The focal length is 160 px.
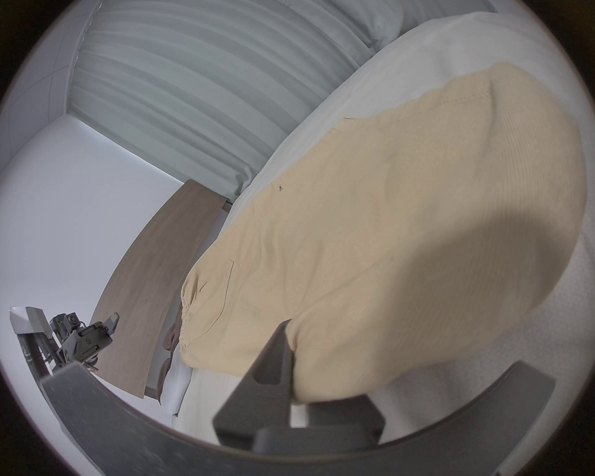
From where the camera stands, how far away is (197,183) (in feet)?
3.974

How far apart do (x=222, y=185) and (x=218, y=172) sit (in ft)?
0.376

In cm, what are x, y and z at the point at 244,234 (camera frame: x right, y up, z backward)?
(-7.6, 0.7, -23.1)

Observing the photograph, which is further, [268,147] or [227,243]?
[268,147]

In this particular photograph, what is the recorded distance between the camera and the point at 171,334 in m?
0.376

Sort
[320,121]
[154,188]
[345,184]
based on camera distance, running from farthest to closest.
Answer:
[154,188] > [320,121] > [345,184]

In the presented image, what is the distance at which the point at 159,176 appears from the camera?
3.442 ft

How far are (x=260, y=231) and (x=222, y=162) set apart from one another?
1181mm

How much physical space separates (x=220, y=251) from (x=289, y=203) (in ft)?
0.495

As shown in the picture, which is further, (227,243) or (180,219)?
(180,219)

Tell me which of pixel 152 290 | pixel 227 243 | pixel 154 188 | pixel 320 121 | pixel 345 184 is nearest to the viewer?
pixel 345 184

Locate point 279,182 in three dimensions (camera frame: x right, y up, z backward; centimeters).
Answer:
(-2.5, 8.1, -22.3)

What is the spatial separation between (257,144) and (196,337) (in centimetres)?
115.0

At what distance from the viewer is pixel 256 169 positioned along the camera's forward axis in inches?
45.08

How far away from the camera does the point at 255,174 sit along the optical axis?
46.99 inches

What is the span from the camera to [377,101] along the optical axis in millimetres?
170

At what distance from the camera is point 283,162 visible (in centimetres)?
47.6

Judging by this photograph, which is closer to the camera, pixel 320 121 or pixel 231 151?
pixel 320 121

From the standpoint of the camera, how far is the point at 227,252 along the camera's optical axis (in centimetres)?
24.6

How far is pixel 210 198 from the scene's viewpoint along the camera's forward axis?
1.233 meters

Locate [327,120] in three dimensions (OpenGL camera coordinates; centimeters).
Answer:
(7.5, 28.6, -33.1)

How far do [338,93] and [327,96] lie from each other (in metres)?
0.359

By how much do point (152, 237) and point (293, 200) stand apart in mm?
1109
